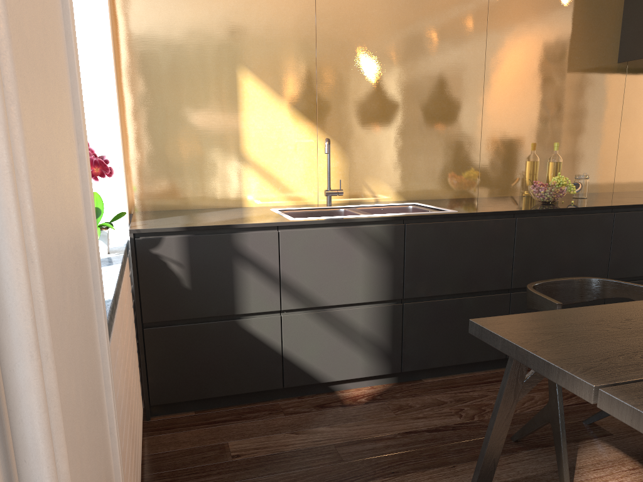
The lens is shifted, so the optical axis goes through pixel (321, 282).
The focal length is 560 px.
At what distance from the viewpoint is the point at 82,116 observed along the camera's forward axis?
3.56 ft

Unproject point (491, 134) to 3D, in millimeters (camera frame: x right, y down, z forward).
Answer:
(1077, -936, 3508)

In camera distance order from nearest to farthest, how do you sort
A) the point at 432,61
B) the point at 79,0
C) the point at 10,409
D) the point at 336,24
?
the point at 10,409
the point at 79,0
the point at 336,24
the point at 432,61

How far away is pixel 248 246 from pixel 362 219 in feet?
1.81

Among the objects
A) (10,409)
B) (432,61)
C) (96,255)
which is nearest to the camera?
(10,409)

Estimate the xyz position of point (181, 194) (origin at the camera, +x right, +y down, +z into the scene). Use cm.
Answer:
(-77, -49, 305)

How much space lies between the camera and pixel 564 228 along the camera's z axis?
2.98 metres

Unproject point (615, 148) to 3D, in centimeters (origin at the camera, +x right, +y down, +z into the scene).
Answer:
(201, -92, 380)

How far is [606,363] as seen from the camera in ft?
4.60

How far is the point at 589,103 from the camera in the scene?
144 inches

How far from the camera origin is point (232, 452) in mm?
2286

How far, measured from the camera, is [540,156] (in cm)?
364

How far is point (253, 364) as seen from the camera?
2643mm

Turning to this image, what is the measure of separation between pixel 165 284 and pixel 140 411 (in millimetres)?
553

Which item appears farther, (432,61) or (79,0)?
(432,61)

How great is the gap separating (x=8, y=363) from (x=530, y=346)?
1.37 metres

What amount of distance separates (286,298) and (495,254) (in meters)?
1.12

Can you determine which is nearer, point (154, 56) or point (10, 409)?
point (10, 409)

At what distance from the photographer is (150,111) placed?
9.54ft

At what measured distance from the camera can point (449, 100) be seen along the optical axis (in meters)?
3.37

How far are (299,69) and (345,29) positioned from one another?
0.34 m

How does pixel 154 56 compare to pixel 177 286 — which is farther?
pixel 154 56

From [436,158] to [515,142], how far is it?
22.4 inches
